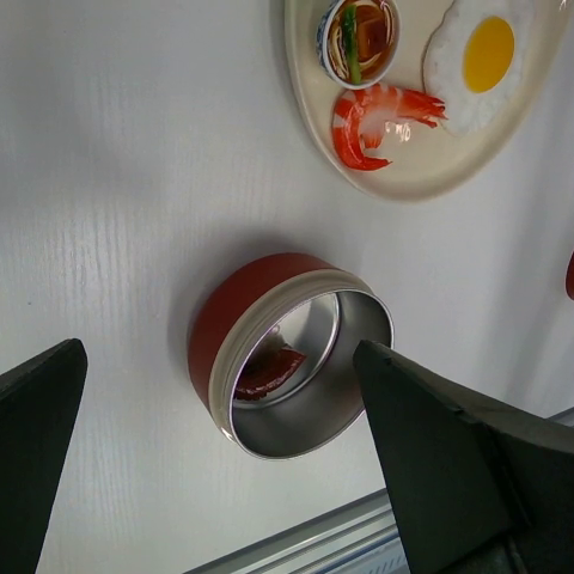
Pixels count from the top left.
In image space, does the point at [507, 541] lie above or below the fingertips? In the camera image, the point at [507, 541] is below the fingertips.
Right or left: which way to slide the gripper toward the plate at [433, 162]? The plate at [433, 162]? right.
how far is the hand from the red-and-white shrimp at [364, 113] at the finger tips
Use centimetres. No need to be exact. Around 16 centimetres to the red-and-white shrimp at [364, 113].
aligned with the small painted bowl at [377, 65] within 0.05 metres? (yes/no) no
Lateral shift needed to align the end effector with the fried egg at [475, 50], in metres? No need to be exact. Best guess: 0.14 metres right.
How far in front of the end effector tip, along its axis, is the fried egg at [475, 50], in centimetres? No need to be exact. Estimated 19 centimetres.
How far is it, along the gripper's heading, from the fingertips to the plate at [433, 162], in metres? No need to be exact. Something like 0.17 metres.
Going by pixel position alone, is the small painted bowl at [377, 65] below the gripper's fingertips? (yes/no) No.
